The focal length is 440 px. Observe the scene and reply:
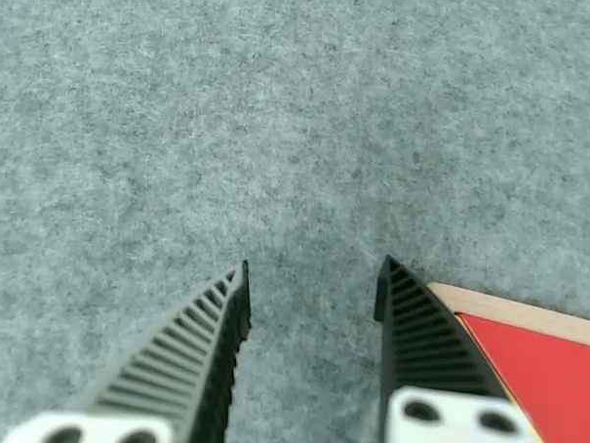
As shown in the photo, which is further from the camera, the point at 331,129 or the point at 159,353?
the point at 331,129

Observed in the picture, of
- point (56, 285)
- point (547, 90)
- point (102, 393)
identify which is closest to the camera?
point (102, 393)

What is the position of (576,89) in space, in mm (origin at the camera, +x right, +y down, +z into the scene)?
(121, -57, 192)

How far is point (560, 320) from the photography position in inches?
6.40

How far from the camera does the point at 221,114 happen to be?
0.18 metres

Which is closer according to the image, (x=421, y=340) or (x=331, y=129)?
(x=421, y=340)

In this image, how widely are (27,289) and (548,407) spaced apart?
181 millimetres

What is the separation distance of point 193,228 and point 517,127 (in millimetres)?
138

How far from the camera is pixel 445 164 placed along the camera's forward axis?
0.18 meters

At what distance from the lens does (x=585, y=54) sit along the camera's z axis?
0.20 meters

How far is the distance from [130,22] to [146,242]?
0.09 metres

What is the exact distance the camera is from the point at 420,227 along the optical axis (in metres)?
0.17

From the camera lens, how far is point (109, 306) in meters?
0.15

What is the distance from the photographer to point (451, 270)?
0.17 meters

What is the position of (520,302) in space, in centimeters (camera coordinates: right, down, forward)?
(8.4, 3.0, 16.8)

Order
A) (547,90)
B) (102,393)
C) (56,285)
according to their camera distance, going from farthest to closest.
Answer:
(547,90) > (56,285) > (102,393)

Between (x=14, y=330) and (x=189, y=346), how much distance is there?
0.296 ft

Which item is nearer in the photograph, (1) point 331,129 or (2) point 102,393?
(2) point 102,393

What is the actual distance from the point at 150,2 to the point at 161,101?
4.6cm

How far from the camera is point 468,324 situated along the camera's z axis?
0.16m

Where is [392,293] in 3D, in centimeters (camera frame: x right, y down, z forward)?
(2.6, 1.9, 11.8)

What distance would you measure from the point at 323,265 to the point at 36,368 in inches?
4.06

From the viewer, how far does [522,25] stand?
0.20 meters
